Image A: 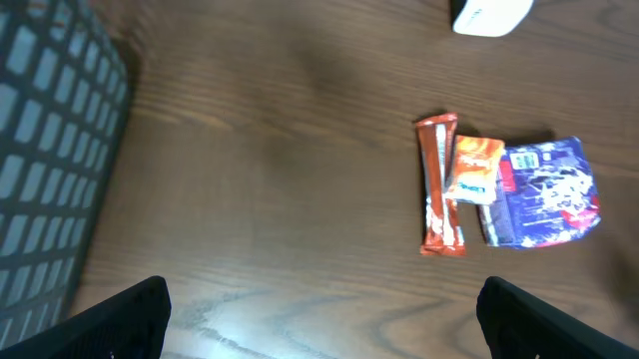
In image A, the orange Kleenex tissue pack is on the right.
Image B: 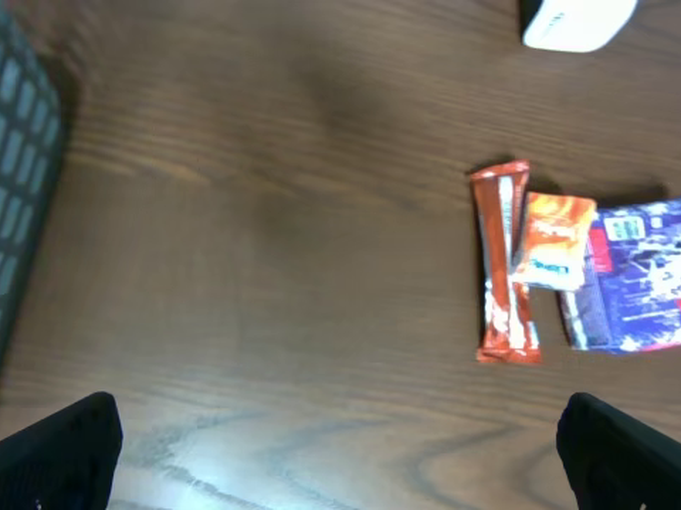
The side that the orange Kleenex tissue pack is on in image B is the right.
